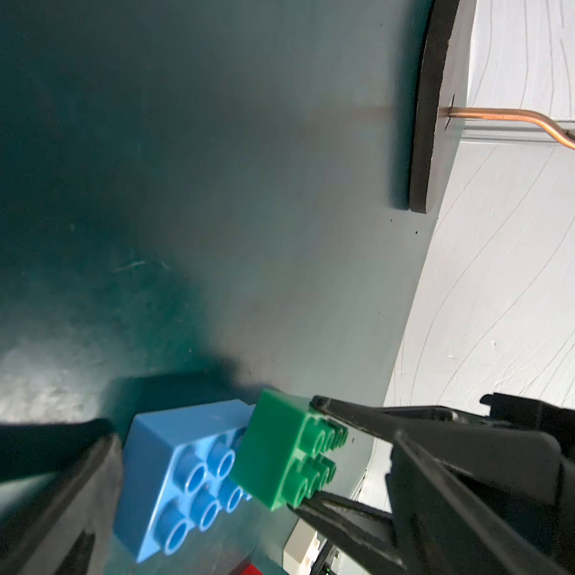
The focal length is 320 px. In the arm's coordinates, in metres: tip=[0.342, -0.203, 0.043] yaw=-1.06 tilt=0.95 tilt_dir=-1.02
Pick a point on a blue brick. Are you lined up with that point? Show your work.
Blue brick: at (178, 454)
Where the gripper would land if lowered straight down: (204, 426)
Gap right in the picture ≈ -0.012 m
Gap up in the picture ≈ 0.002 m
Picture right, in the arm's axes = (cos(yaw), sin(yaw)) = (cos(-1.06), sin(-1.06)) = (0.489, -0.872)
Picture up, in the arm's axes = (-sin(yaw), cos(yaw)) = (0.872, 0.489)
Move = gap right × picture right + gap up × picture up = -0.012 × (0.489, -0.872) + 0.002 × (0.872, 0.489) = (-0.004, 0.011) m
New position = tip + move = (0.342, -0.203) + (-0.004, 0.011) = (0.338, -0.192) m
Distance to move = √((-0.004)² + 0.011²) = 0.012 m
Lined up (within 0.02 m)? 0.012 < 0.02, so yes
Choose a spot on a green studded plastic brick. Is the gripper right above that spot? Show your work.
Green studded plastic brick: at (281, 470)
Where the gripper would land if lowered straight down: (204, 426)
Gap right in the picture ≈ 0.013 m
Gap up in the picture ≈ -0.018 m
Picture right, in the arm's axes = (cos(yaw), sin(yaw)) = (cos(-1.06), sin(-1.06)) = (0.489, -0.872)
Picture up, in the arm's axes = (-sin(yaw), cos(yaw)) = (0.872, 0.489)
Move = gap right × picture right + gap up × picture up = 0.013 × (0.489, -0.872) + (-0.018) × (0.872, 0.489) = (-0.009, -0.020) m
New position = tip + move = (0.342, -0.203) + (-0.009, -0.020) = (0.333, -0.223) m
Distance to move = √((-0.009)² + (-0.020)²) = 0.022 m
Lined up (within 0.02 m)? 0.022 ≥ 0.02, so no
